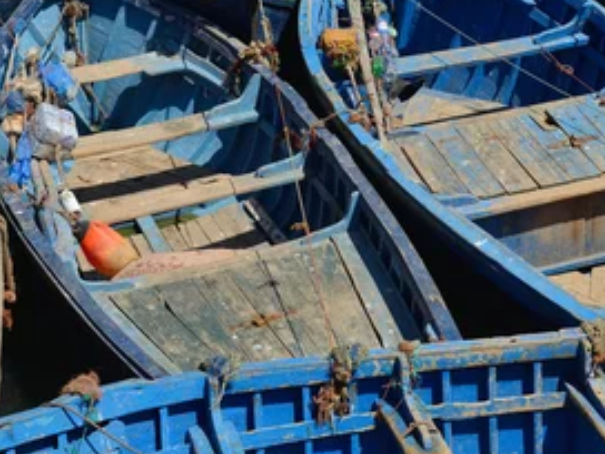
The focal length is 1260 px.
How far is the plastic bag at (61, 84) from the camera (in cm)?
988.3
